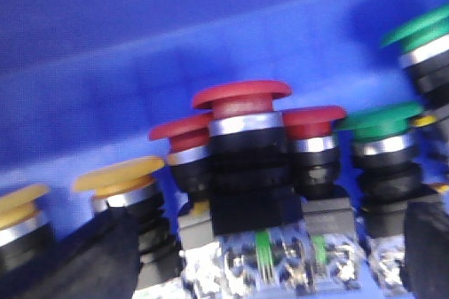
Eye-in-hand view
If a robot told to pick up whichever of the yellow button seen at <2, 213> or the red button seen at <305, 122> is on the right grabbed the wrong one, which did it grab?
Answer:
The yellow button
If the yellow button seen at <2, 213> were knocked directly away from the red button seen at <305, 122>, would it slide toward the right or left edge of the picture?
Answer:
Left
